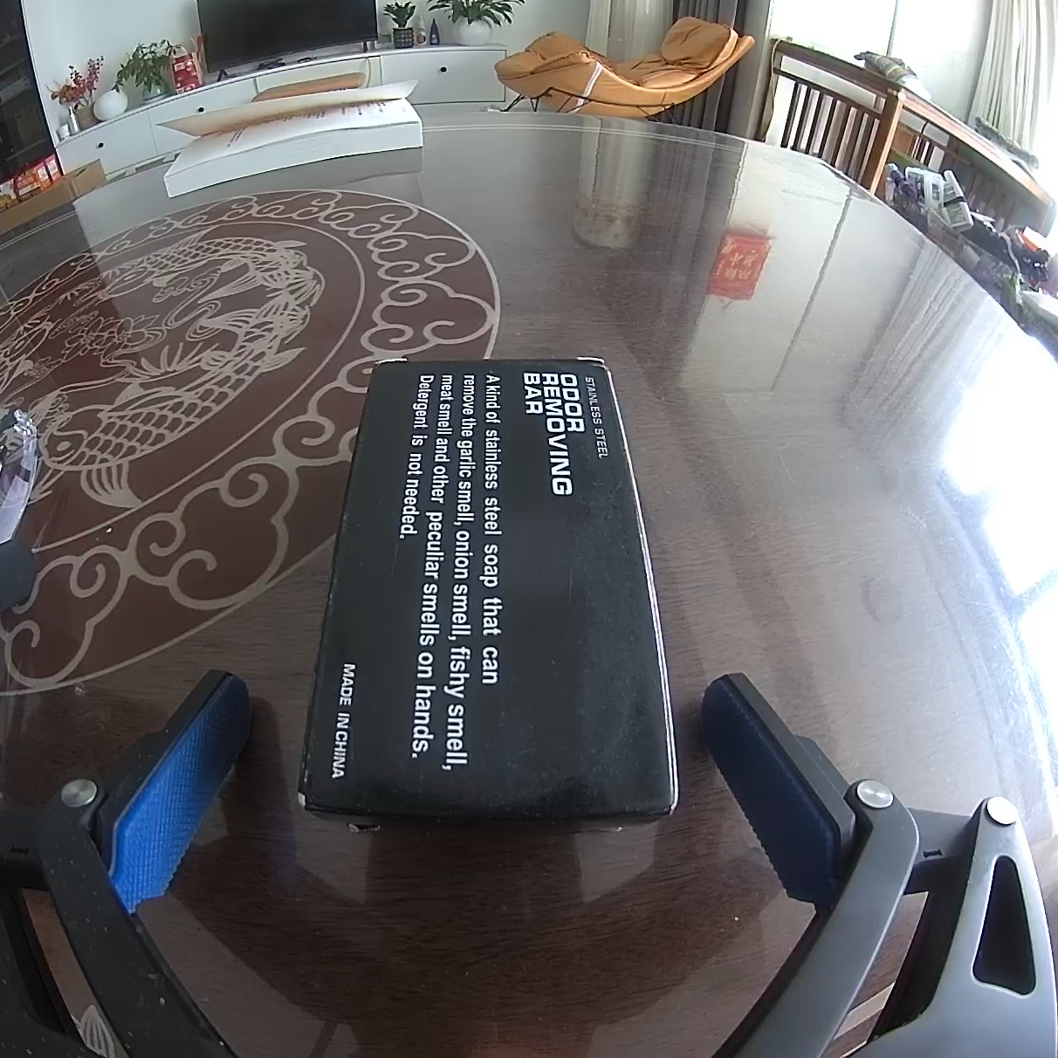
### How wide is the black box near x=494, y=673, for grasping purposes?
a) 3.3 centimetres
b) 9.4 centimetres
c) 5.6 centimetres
c) 5.6 centimetres

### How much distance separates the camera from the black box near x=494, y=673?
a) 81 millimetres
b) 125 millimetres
a) 81 millimetres

